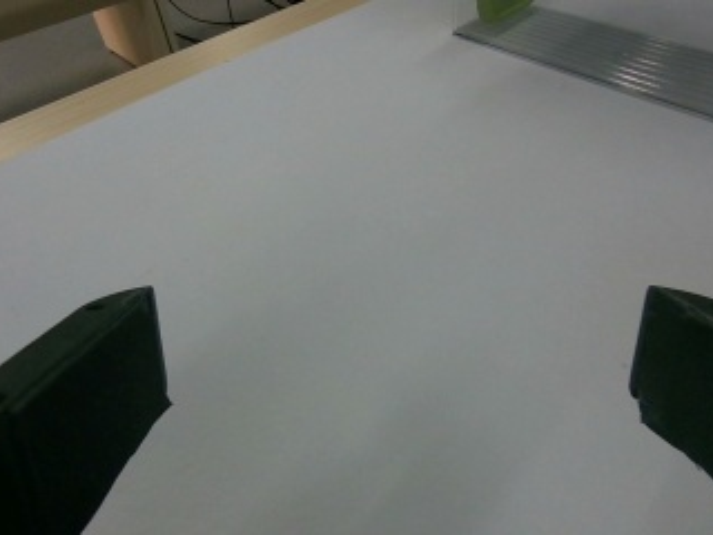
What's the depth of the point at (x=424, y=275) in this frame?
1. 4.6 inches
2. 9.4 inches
2
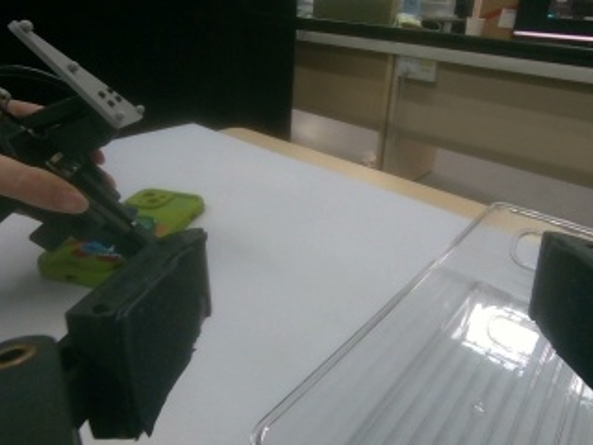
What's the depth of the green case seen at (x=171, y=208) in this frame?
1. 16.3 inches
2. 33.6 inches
1
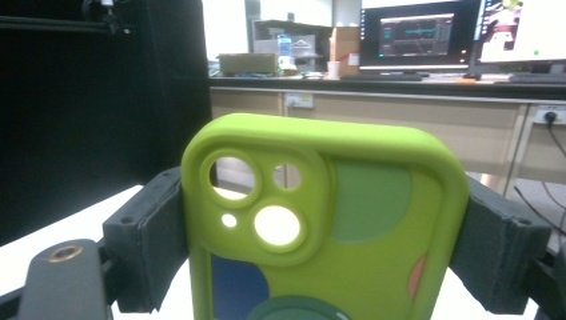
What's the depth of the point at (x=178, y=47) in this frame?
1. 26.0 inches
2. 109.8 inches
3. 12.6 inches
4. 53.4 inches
4
